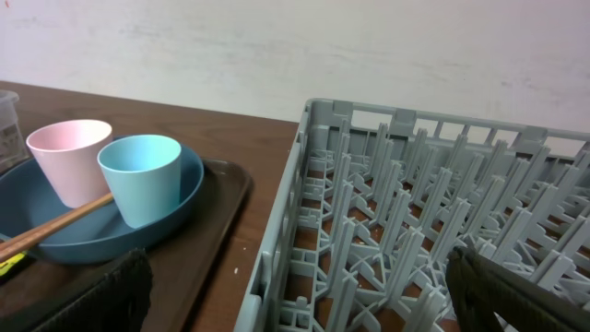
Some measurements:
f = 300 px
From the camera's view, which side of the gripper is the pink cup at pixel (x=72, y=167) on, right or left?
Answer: left
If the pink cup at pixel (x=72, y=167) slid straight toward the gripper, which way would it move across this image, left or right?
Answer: right
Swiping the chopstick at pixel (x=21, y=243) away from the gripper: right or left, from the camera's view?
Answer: left
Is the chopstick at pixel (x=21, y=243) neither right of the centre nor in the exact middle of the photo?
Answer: yes
